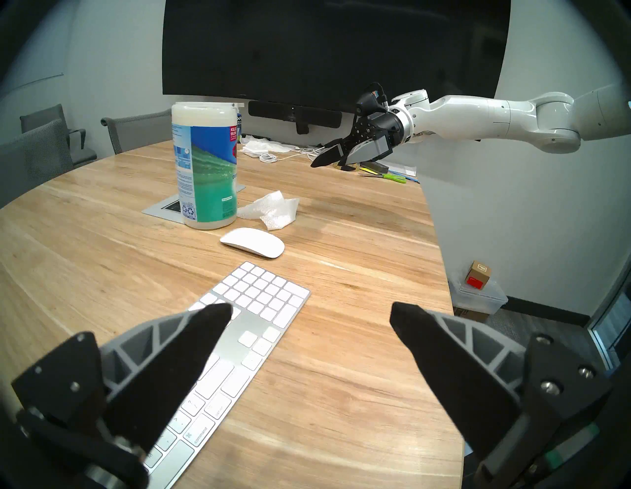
(1) What is the distance between pixel x=103, y=73 and pixel x=518, y=68, measured point to point (inches)?
Solution: 100.4
(2) For this photo, is pixel x=548, y=298 or pixel x=500, y=53 closer to the camera?
Solution: pixel x=500, y=53
(3) How far back from the lens is pixel x=518, y=68 (inches)?
Solution: 32.1
(4) How much distance separates the camera from pixel x=103, y=73 (inches)?
Solution: 52.0
(5) Tell me: pixel x=511, y=321 or pixel x=210, y=33, which is nearer the camera?
Solution: pixel x=210, y=33
